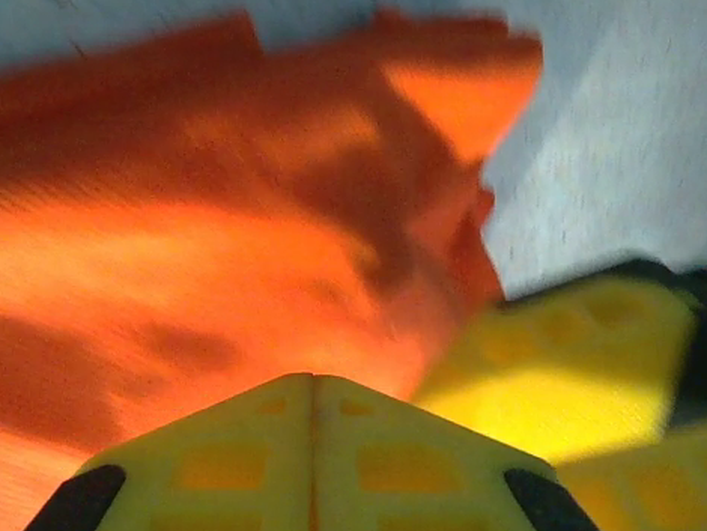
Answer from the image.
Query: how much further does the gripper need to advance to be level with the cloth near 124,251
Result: The cloth near 124,251: 3.2cm.
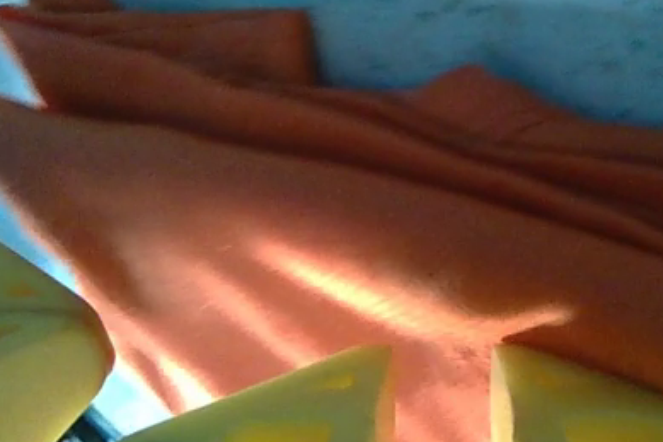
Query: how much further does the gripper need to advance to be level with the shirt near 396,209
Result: The shirt near 396,209: 1.5cm.
